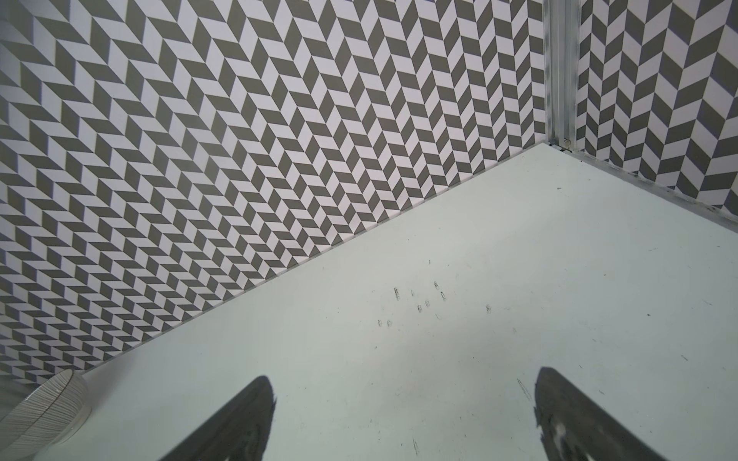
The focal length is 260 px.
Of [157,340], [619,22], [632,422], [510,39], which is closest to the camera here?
[632,422]

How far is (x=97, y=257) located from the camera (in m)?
0.416

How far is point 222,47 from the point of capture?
330mm

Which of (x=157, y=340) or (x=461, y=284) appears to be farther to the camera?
(x=157, y=340)

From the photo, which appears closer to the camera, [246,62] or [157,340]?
[246,62]

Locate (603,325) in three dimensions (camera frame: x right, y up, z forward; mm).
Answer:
(175, -64, 219)

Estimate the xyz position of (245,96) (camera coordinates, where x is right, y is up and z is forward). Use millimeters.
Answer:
(-213, 196, 360)

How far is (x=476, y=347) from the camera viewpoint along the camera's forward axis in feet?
0.812

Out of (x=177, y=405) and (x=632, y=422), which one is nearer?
(x=632, y=422)

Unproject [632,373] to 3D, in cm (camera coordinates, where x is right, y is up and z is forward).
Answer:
(17.4, -8.9, 19.0)

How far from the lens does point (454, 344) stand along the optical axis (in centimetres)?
25.8

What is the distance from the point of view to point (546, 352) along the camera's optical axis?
0.728ft

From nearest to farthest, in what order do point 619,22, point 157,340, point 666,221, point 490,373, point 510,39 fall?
1. point 490,373
2. point 666,221
3. point 619,22
4. point 510,39
5. point 157,340

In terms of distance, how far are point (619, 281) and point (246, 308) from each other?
0.515 meters

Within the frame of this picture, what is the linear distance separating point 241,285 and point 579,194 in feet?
1.929

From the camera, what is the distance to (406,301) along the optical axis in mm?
319

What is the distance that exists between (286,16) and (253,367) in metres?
0.430

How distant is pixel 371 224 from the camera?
1.667ft

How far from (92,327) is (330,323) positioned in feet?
1.631

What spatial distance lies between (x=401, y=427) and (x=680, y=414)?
0.644 feet

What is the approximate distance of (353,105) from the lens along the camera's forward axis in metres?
0.397

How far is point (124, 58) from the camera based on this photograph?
1.037ft

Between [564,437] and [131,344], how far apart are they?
742 mm
